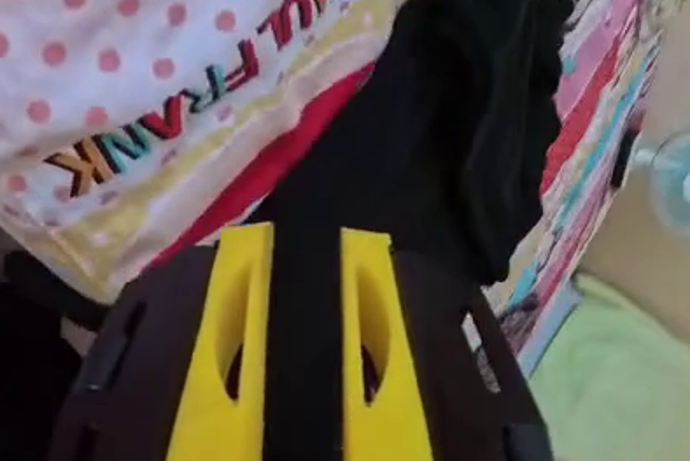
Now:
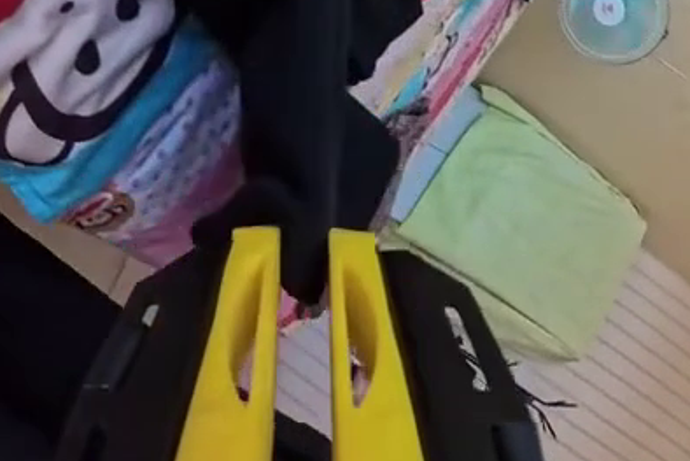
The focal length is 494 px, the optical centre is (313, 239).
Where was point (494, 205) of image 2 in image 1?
[597, 398]
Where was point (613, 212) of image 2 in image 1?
out of view
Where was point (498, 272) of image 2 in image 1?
out of view
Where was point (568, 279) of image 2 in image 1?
out of view
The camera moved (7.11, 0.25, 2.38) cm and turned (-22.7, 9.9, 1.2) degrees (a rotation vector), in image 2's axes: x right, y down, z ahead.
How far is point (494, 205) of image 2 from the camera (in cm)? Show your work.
Same point in image 1: (597, 398)
Lens distortion: too large to triangulate
Depth by eye ≈ 244.3 cm
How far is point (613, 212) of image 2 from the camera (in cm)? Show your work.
Same point in image 1: out of view, so can't triangulate
Depth by eye ≈ 249.1 cm
